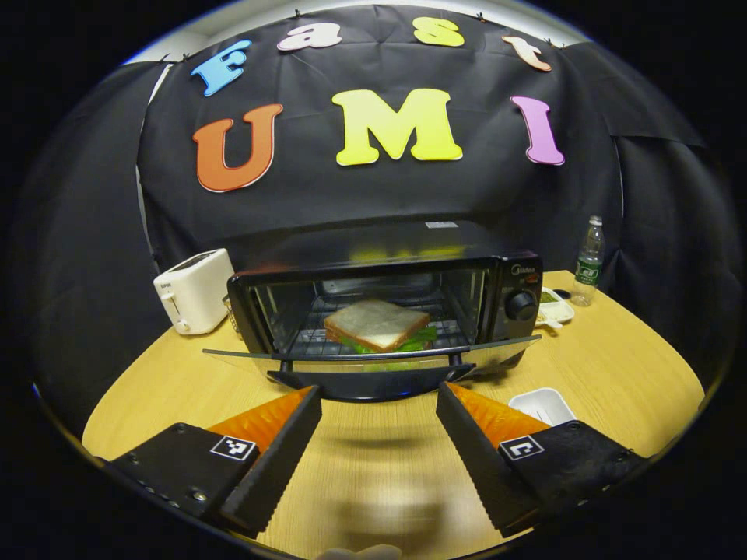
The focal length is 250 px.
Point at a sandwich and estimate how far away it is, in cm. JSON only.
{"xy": [377, 327], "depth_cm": 28.9}
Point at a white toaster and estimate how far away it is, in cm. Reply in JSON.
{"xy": [190, 285], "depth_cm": 36.5}
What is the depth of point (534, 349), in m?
0.318
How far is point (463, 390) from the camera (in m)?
0.128
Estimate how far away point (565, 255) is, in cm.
63.1
